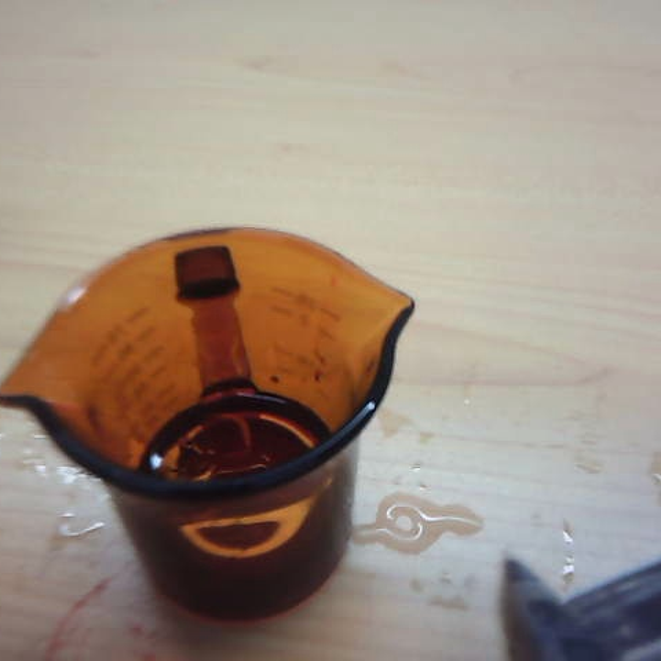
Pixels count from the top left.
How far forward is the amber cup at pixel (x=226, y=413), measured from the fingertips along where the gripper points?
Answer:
Approx. 57 mm
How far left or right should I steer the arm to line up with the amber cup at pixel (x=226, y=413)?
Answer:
Left: 9 mm
